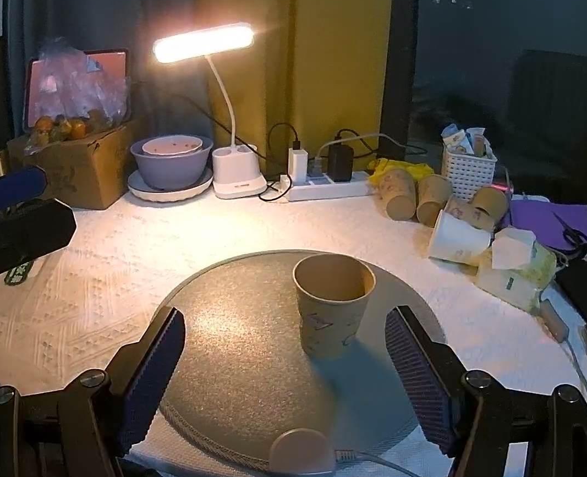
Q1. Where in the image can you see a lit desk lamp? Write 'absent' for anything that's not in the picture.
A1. (235,168)

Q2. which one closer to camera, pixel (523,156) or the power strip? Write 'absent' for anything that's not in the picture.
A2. the power strip

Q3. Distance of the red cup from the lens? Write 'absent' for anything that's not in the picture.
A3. absent

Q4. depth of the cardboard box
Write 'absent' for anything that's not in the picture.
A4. 0.507 m

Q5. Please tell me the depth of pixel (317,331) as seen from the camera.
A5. 0.288 m

